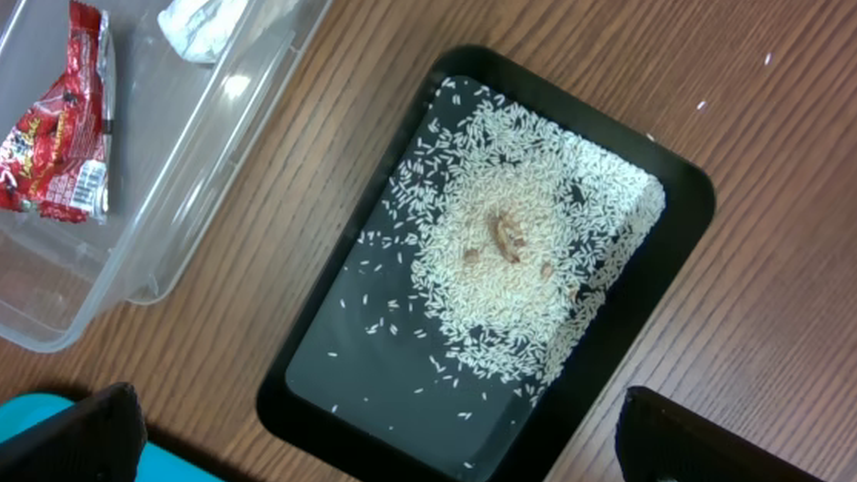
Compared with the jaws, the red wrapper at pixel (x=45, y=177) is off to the left.
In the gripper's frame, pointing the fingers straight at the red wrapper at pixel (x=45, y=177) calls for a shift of 8 inches to the left and 1 inch down.
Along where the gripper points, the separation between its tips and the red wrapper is 9 inches.
